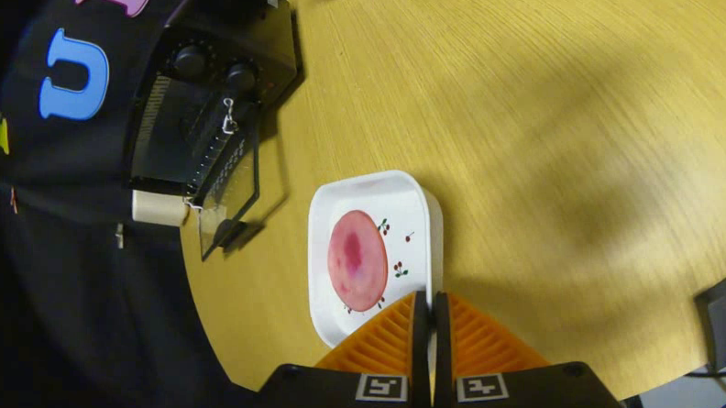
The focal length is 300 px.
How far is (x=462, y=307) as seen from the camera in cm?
12.5

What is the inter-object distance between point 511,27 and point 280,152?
29.3 centimetres

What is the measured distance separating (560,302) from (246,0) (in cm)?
48.5

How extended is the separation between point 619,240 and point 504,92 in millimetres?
132

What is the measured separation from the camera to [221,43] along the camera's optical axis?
23.3 cm

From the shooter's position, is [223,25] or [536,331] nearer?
[536,331]

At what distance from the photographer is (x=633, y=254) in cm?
11.3

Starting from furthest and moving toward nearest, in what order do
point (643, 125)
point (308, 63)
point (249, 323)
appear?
point (249, 323) > point (308, 63) > point (643, 125)

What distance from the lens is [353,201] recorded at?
0.716 feet

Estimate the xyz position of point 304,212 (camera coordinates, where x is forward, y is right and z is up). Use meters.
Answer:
(0.316, -0.062, -0.011)

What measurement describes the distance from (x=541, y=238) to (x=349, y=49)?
27.8 centimetres

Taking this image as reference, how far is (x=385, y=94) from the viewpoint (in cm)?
24.3

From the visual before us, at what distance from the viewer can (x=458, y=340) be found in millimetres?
100

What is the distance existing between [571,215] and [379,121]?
0.17 meters

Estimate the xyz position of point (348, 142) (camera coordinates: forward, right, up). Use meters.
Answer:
(0.272, -0.014, 0.064)

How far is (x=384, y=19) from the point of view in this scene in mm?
250

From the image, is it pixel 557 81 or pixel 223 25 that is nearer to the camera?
pixel 557 81

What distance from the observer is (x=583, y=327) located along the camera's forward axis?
0.13m

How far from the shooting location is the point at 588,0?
11.6 cm

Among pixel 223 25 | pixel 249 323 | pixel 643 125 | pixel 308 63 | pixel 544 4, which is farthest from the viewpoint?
pixel 249 323

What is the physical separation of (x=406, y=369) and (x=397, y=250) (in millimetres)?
100

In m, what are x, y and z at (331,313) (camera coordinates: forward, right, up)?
(0.224, -0.029, -0.098)

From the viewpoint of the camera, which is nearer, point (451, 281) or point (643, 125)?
point (643, 125)
